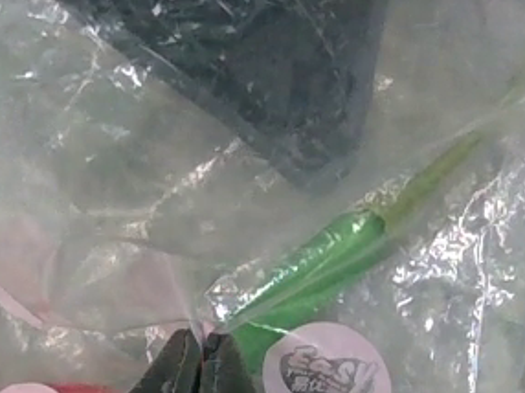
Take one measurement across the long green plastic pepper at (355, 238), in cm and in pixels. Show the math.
Actual size ~ 1.5 cm
Opposite edges: (338, 218), (377, 262)
Size in the image = sqrt((377 - 338)**2 + (262 - 218)**2) = 59 px
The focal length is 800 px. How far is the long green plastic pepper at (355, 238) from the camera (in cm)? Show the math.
Distance from the camera = focal length * actual size / size in the image = 800 * 1.5 / 59 = 20.3 cm
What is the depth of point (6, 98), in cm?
20.7
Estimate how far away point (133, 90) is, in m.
0.20
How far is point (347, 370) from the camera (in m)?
0.17
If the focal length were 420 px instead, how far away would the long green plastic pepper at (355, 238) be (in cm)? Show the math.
Distance from the camera = focal length * actual size / size in the image = 420 * 1.5 / 59 = 10.7 cm
